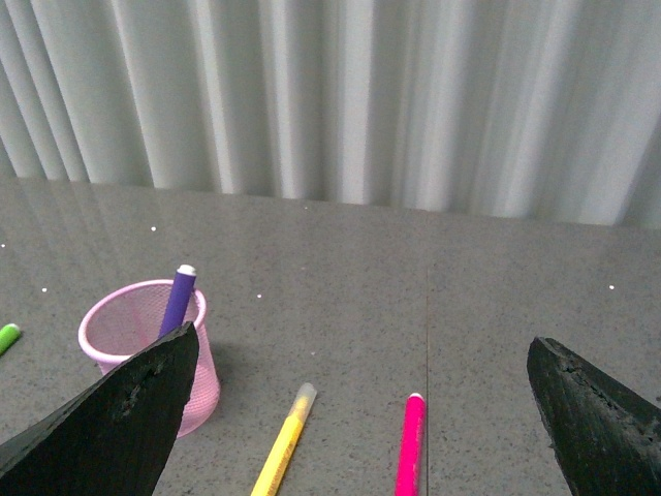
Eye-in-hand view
Which way should I jog the tool to line it up with the yellow marker at (274, 469), left or right?

Should be left.

How far must the end effector move forward until its tips are level with the pink cup at (120, 326)?

That'd be 0.185 meters.

What lateral offset separates the pink cup at (120, 326) from the gripper's fingertips?

My estimate is 0.181 meters left.

From the tips of the fingers, how far forward along the approach axis is the yellow marker at (274, 469)?

That'd be 0.098 meters.

